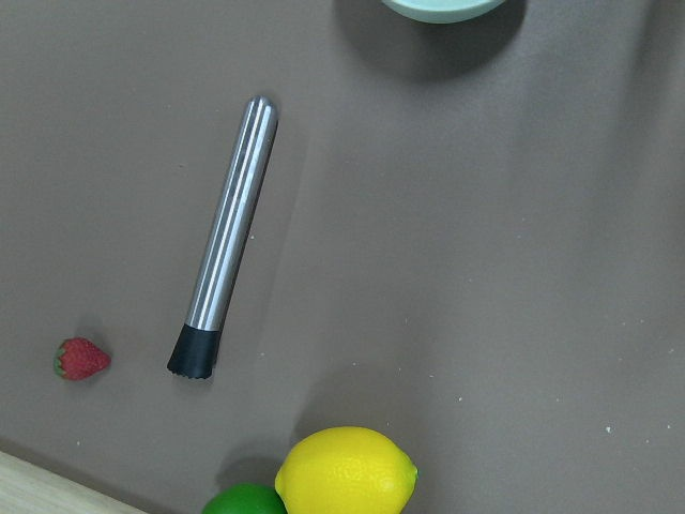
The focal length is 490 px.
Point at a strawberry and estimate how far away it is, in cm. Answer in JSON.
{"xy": [79, 359], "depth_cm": 36.8}
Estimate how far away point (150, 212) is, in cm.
38.7
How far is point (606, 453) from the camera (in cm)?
32.8
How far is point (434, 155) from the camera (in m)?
0.35
